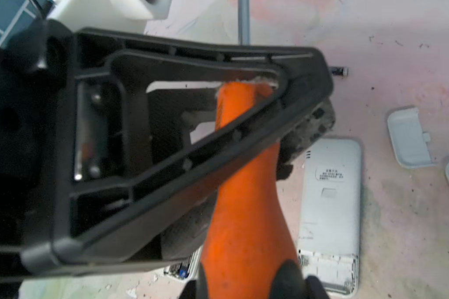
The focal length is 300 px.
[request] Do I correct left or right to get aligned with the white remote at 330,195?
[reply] right
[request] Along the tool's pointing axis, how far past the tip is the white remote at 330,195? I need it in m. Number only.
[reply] 0.161
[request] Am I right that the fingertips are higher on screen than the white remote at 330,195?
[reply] no
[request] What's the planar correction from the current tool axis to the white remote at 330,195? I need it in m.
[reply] right by 0.080; down by 0.096
